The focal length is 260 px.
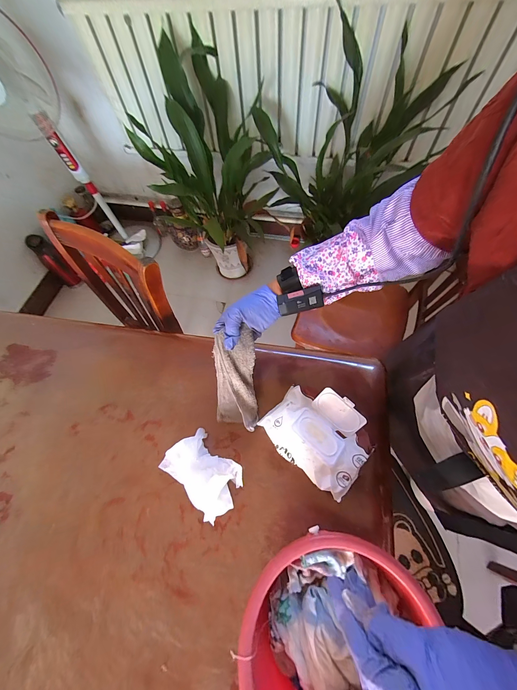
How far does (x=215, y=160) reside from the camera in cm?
124.4

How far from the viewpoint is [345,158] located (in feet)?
3.574

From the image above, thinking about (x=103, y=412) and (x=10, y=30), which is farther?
(x=10, y=30)

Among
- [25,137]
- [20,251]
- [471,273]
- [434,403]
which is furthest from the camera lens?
[20,251]

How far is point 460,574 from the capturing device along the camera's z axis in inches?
45.23

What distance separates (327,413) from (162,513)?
1.162ft

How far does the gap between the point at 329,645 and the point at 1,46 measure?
161.8 centimetres

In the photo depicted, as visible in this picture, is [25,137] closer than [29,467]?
No

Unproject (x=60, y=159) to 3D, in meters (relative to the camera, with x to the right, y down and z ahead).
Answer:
(-0.973, -0.908, 1.283)

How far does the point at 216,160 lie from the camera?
4.072ft

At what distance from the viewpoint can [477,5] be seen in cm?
67.2

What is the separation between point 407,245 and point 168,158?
100.1cm

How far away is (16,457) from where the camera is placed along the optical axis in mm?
537

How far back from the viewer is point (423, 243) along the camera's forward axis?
1.037ft

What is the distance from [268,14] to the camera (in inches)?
26.99

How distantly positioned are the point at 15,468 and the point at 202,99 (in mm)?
1231

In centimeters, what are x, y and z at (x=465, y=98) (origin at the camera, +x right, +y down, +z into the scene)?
(69.9, -83.2, 88.5)

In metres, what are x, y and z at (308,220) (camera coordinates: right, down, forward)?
(0.244, -0.604, 1.266)

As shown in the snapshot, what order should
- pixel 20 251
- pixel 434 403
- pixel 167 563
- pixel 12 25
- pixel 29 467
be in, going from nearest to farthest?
pixel 434 403
pixel 167 563
pixel 29 467
pixel 12 25
pixel 20 251

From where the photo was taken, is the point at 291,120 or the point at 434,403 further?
the point at 291,120

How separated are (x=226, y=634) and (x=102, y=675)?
194 millimetres

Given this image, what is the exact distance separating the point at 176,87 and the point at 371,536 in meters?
1.352

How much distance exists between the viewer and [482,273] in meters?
0.208
